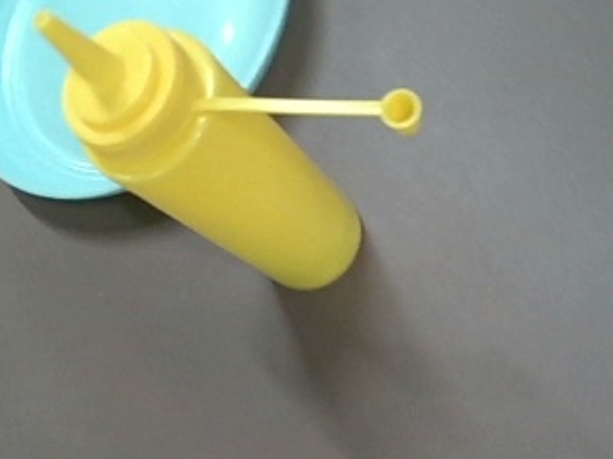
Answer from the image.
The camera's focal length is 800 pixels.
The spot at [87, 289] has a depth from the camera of 15.3 in.
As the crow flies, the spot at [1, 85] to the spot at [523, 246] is 11.4 in.
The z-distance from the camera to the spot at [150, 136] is 8.5 in.
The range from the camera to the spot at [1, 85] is 17.1 in.
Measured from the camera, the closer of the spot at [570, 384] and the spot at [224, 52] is the spot at [570, 384].
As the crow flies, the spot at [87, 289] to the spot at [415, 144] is 6.8 in.
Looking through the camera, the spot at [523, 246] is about 12.6 in away.
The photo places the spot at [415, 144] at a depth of 13.8 in.
